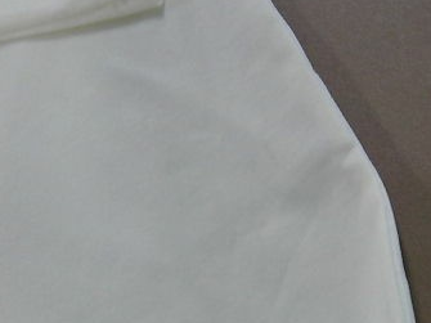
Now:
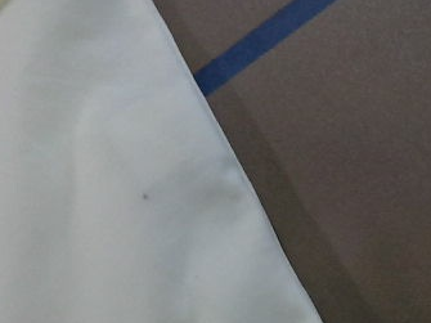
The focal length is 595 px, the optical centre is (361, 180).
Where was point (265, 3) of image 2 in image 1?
out of view
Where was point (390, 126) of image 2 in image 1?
out of view
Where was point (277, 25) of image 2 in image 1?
out of view
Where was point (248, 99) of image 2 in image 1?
out of view
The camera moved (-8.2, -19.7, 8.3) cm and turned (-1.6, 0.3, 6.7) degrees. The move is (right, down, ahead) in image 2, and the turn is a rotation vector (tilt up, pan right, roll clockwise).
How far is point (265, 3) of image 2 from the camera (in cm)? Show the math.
In image 1: out of view, so can't triangulate
Depth by eye ≈ 21.1 cm
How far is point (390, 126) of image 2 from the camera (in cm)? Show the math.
In image 1: out of view, so can't triangulate
Depth by eye ≈ 19.1 cm
